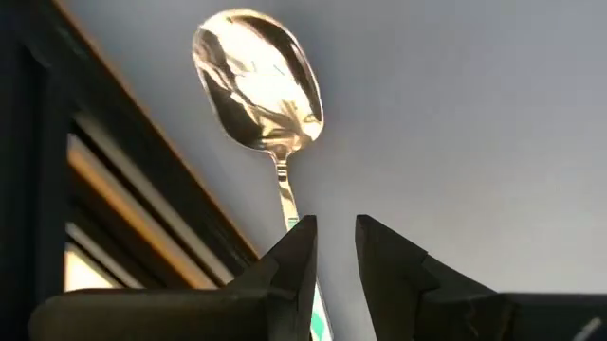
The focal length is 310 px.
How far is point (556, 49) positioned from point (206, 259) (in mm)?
144

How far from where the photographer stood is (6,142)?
0.09 m

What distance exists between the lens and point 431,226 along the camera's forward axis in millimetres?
118

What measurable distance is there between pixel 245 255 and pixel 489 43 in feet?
0.39

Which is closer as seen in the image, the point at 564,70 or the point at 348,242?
the point at 564,70

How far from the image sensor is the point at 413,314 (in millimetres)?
61

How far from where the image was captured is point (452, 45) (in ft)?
0.27

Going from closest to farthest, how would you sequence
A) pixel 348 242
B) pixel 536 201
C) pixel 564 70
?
pixel 564 70 → pixel 536 201 → pixel 348 242

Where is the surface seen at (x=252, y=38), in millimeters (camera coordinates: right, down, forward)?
(-15, -38, 86)

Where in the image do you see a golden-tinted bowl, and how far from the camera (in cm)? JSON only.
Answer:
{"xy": [258, 80], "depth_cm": 9.1}

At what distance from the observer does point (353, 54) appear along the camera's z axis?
87 mm

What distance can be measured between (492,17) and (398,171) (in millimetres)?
51

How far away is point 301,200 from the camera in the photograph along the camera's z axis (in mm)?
118

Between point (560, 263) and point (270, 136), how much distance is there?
0.12 m

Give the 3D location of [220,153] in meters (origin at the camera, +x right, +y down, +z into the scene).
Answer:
(-0.032, -0.008, 0.117)

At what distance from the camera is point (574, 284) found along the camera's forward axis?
126 mm

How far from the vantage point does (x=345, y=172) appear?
0.11 meters

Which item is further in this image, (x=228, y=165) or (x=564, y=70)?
(x=228, y=165)
